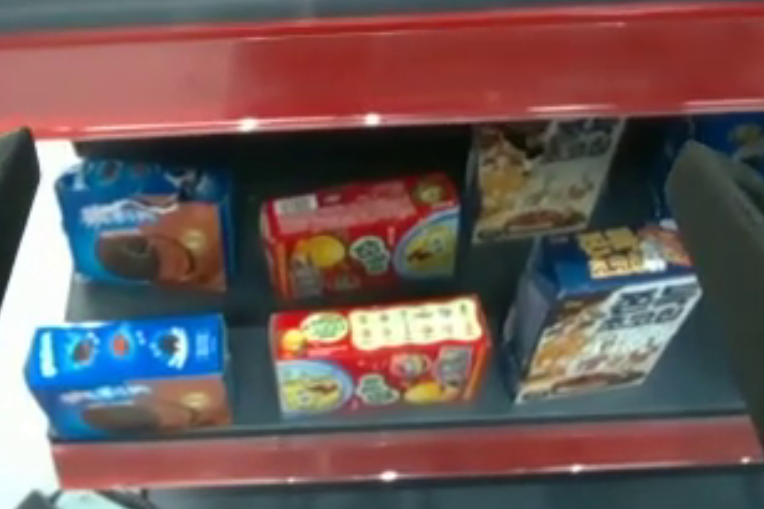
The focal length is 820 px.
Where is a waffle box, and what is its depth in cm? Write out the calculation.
Pixel: (395, 353)
Edges: (277, 366), (489, 346)
Size in pixels = √((489 - 277)² + (366 - 346)²) = 213 px
Real size ≈ 14.7 cm
Distance = focal length × real size / size in pixels = 820 × 14.7 / 213 = 56.6 cm
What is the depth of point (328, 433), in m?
0.601
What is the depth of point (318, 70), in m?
0.288
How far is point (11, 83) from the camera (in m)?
0.288
